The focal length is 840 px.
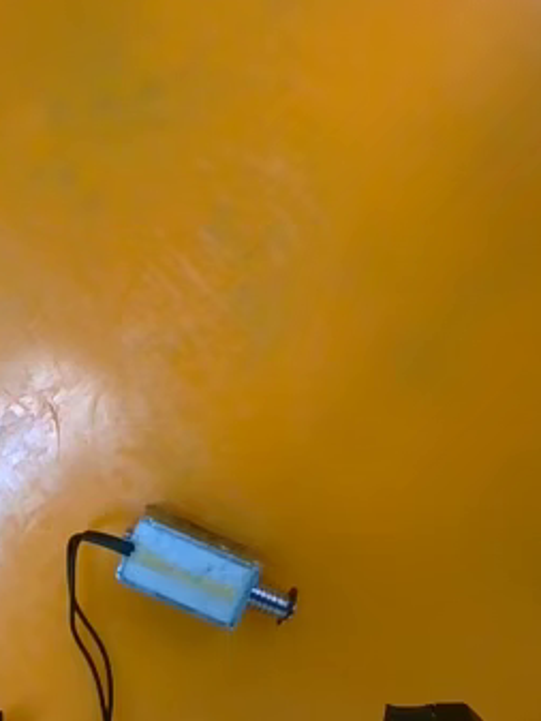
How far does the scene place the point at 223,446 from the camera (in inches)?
5.52

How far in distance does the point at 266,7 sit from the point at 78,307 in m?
0.059

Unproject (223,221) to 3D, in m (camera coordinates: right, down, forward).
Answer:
(-0.008, -0.023, 0.139)

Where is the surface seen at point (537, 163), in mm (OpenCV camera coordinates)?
(43, -32, 140)

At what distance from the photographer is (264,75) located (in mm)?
138

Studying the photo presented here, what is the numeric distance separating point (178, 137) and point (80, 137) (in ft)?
0.054

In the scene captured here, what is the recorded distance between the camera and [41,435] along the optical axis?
0.456ft

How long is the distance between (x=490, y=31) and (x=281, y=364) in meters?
0.065

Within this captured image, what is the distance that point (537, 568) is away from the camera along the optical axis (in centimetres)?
14.3

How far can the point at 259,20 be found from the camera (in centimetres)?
13.8

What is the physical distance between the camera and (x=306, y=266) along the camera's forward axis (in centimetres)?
14.0

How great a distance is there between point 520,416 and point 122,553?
6.9cm

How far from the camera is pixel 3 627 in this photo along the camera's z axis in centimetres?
14.0

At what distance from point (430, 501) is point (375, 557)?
0.51 inches

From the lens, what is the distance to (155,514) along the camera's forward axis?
14.0cm

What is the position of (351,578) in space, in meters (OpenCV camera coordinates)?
(0.013, 0.036, 0.142)

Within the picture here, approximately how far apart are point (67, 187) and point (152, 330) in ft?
0.092

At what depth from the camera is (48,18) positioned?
13.7 cm
